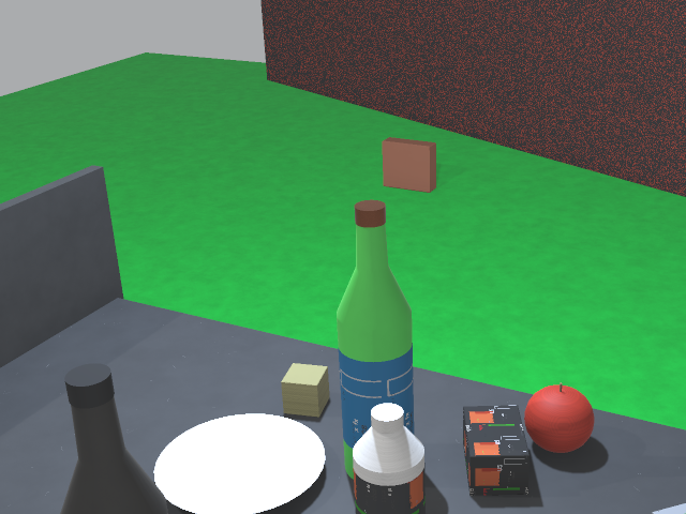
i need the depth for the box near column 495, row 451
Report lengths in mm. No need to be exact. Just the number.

957

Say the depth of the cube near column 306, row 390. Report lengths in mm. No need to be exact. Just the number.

1109

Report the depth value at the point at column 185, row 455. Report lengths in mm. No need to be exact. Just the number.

1045

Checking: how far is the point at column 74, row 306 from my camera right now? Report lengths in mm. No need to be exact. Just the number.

1368

